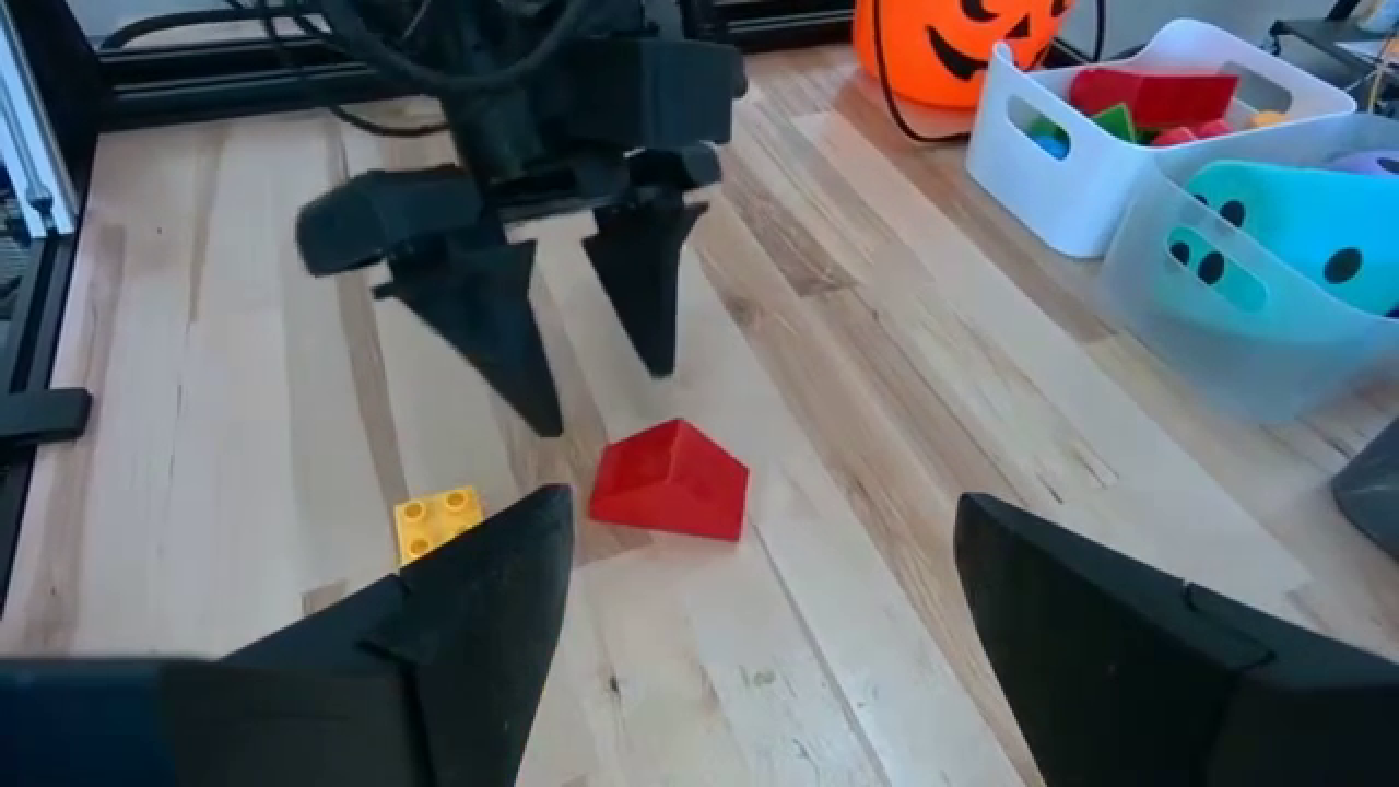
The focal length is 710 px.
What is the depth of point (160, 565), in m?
0.27
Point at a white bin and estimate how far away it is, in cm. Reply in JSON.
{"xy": [1065, 195], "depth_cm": 42.5}
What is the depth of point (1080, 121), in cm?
39.7
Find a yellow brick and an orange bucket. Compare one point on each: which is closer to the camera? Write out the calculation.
Yellow brick: pixel (433, 517), depth ≈ 27.1 cm
Orange bucket: pixel (945, 33), depth ≈ 50.1 cm
Compare the depths: 27.1 < 50.1
Answer: yellow brick
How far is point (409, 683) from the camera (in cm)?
5.9
